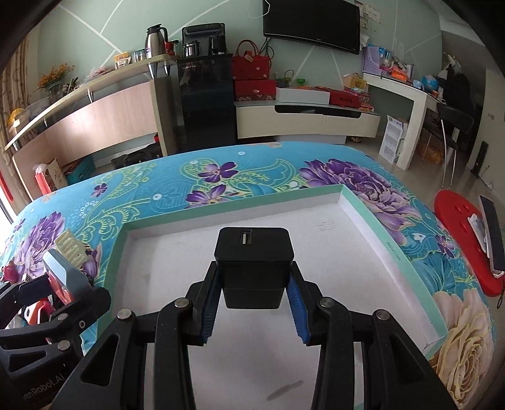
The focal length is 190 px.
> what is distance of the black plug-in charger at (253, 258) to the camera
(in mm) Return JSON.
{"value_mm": 104}
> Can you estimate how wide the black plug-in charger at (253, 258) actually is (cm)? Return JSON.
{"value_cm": 4.1}
